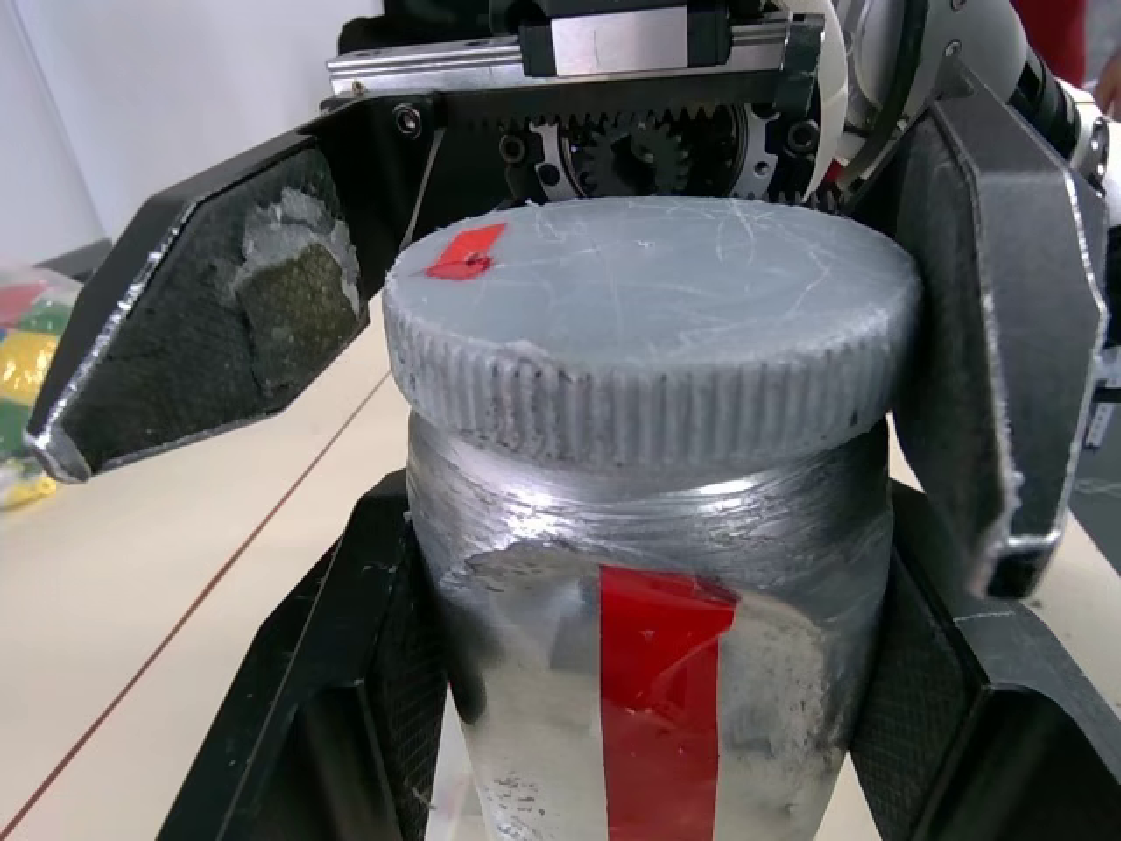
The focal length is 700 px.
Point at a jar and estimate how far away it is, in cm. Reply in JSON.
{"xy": [648, 703], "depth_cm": 6.4}
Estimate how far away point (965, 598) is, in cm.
6.2
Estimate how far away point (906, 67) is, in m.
0.17
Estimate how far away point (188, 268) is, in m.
0.06
